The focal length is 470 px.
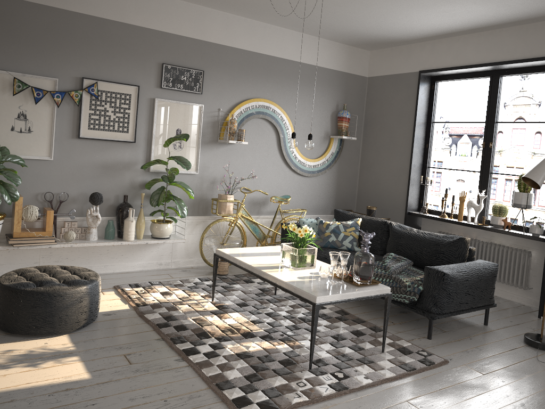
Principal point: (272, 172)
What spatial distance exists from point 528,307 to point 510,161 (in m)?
35.4

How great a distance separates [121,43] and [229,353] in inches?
130

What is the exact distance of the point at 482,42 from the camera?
17.7 ft

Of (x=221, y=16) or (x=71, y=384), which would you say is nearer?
(x=71, y=384)

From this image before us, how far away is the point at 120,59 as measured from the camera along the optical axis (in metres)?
4.89

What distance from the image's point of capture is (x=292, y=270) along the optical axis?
12.2ft

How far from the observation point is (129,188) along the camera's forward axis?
505 centimetres

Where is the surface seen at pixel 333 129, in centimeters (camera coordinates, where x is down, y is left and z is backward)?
(-60, -86, -660)

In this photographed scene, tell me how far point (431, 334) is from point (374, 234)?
42.7 inches

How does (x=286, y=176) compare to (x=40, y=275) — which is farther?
(x=286, y=176)

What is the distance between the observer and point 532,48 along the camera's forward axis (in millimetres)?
4926

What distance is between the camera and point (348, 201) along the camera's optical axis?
22.6ft

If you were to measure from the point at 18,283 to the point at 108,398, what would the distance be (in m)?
1.25

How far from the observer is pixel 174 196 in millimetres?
5092

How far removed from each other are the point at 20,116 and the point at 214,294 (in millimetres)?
2474

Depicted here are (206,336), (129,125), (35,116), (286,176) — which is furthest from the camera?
(286,176)

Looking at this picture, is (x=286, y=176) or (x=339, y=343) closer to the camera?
(x=339, y=343)

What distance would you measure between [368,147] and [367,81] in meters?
0.96

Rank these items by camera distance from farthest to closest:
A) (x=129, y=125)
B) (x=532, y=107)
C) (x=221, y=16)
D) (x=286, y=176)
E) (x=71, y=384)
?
1. (x=532, y=107)
2. (x=286, y=176)
3. (x=221, y=16)
4. (x=129, y=125)
5. (x=71, y=384)

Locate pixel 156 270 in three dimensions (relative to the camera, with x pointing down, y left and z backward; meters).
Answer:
(1.09, 1.29, -5.23)

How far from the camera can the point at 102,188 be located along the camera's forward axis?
16.1 ft

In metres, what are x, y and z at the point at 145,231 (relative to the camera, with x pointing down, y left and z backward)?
(0.65, 1.40, -5.20)

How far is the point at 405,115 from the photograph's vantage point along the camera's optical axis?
20.6ft
